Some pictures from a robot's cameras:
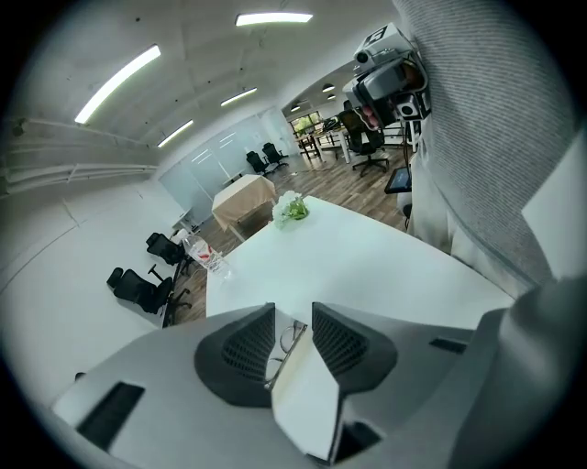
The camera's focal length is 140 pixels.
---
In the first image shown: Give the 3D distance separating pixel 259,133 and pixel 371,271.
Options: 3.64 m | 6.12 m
6.12 m
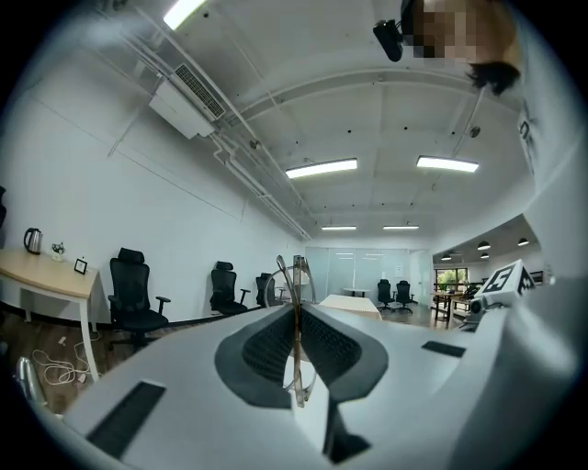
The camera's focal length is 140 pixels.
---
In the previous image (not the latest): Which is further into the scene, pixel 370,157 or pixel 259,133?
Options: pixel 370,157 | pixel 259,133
pixel 259,133
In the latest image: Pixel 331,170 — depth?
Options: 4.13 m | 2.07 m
2.07 m
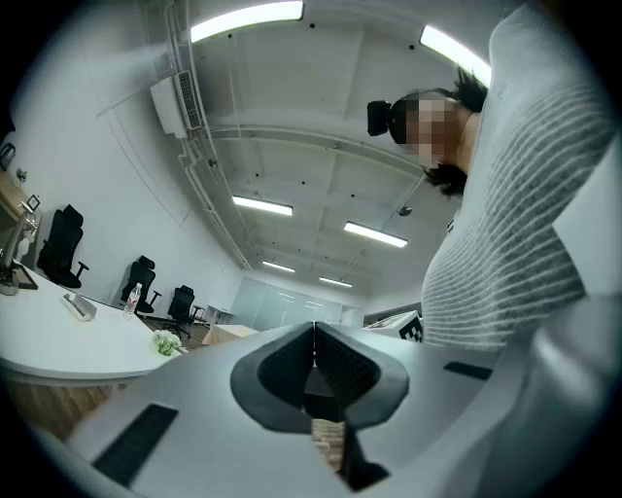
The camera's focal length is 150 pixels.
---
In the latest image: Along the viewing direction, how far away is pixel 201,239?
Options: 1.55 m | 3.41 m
3.41 m
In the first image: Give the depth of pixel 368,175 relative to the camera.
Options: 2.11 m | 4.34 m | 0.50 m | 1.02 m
2.11 m
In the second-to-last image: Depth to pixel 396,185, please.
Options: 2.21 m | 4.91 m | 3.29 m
3.29 m
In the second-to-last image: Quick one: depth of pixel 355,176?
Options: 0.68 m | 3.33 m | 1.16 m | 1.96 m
3.33 m
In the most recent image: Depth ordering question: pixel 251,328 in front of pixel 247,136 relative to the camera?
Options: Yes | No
No
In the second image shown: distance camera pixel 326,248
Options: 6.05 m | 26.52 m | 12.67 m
6.05 m
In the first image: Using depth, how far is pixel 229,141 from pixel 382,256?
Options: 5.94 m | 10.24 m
5.94 m
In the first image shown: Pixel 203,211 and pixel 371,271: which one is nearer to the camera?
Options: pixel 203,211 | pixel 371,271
pixel 371,271
